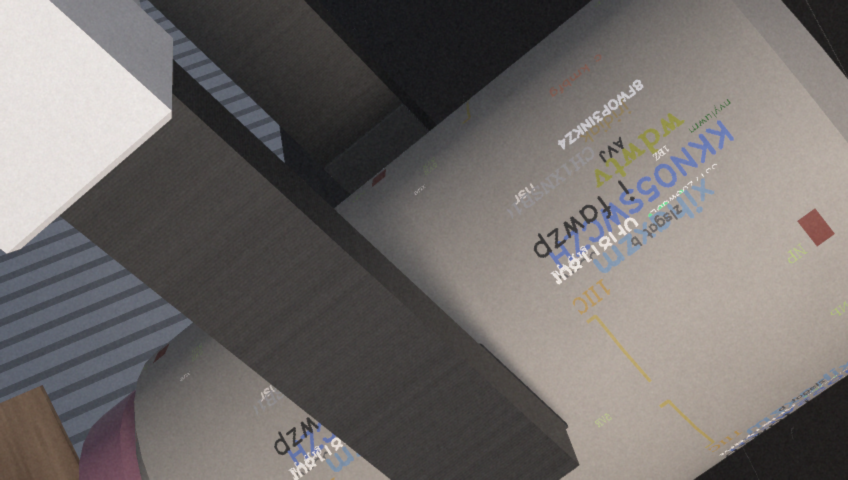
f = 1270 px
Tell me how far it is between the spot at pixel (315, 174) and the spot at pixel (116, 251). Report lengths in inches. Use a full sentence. Going straight from the spot at pixel (315, 174) to the spot at pixel (116, 251) covers 21.4 inches.
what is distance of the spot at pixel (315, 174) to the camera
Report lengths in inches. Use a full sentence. The image puts the spot at pixel (315, 174) at a depth of 27.6 inches.
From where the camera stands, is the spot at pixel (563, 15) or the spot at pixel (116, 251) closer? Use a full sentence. Of the spot at pixel (563, 15) and the spot at pixel (116, 251), nearest the camera position is the spot at pixel (116, 251).
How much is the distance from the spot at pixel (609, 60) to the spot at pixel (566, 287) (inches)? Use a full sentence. Measured in 3D, the distance from the spot at pixel (609, 60) to the spot at pixel (566, 287) is 1.5 inches.
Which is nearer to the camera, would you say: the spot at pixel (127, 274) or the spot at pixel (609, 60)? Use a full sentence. Between the spot at pixel (127, 274) and the spot at pixel (609, 60), the lens is nearest to the spot at pixel (609, 60).
